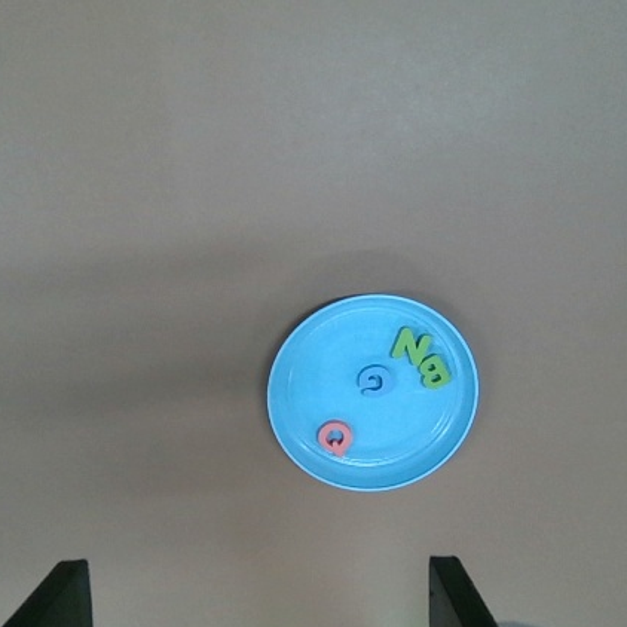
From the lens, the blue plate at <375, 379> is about 551 millimetres away.
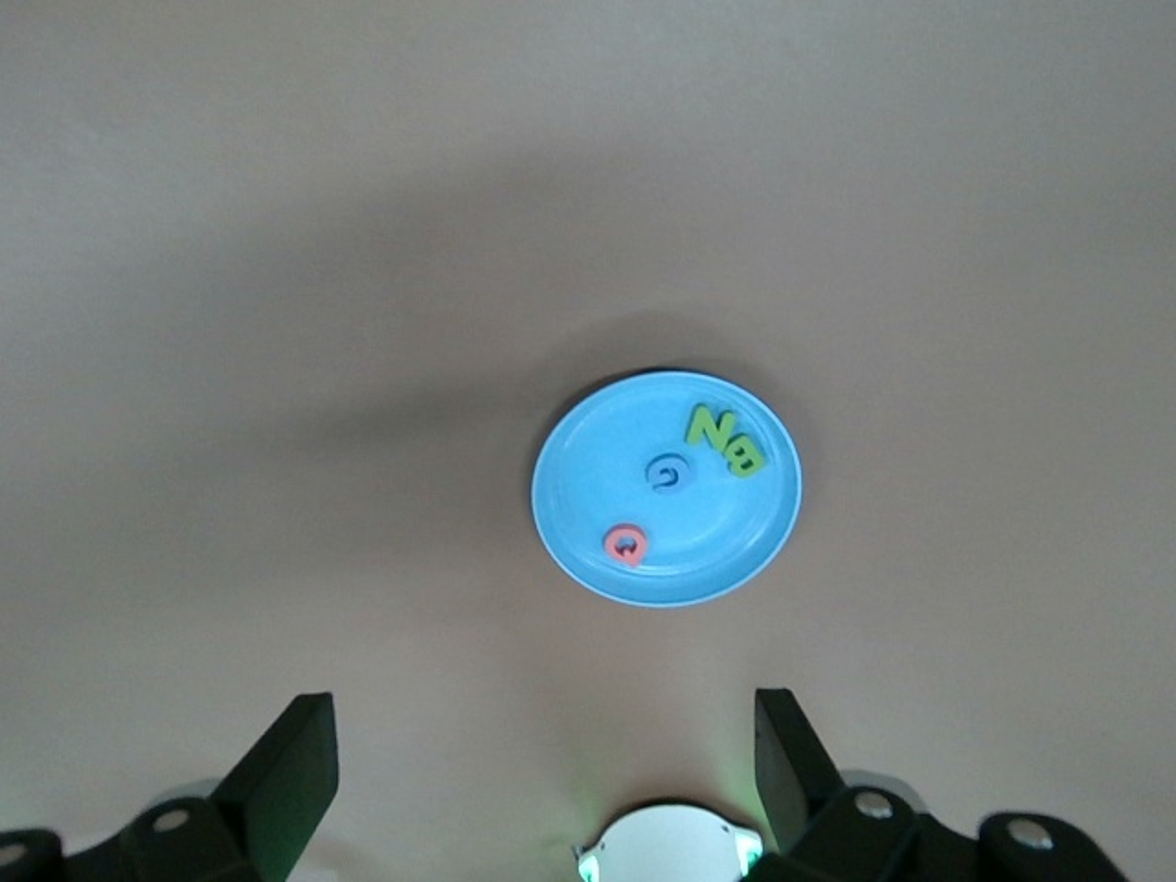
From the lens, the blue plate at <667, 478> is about 536 millimetres away.
